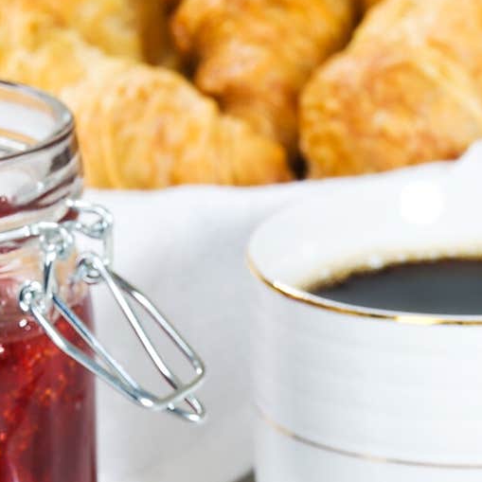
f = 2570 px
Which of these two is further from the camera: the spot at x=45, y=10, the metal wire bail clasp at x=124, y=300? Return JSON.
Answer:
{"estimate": "spot at x=45, y=10"}
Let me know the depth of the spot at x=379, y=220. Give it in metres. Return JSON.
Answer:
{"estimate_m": 0.66}
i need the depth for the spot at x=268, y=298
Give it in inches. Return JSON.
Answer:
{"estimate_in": 24}
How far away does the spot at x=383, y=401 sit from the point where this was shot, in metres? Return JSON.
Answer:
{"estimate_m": 0.59}
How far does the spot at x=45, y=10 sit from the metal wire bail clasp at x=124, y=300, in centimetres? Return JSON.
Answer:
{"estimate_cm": 21}
